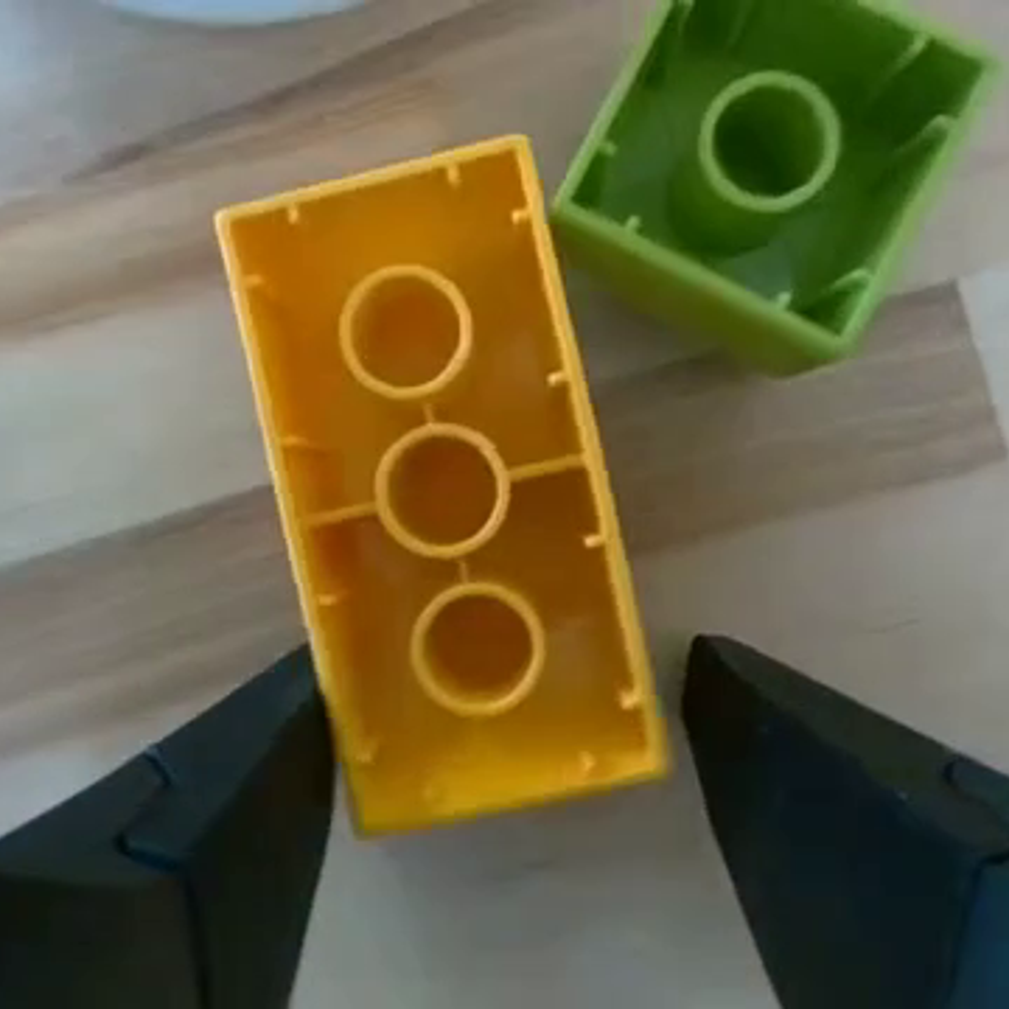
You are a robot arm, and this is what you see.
Operator: If this photo were rotated 90 degrees clockwise, would the orange block near <390, 264> be below or above the green block near <783, 121>?
Robot: Above.
Operator: If the camera rolled a full turn around its lens axis, which side of the image would the green block near <783, 121> be on, right or left?
Robot: Right.
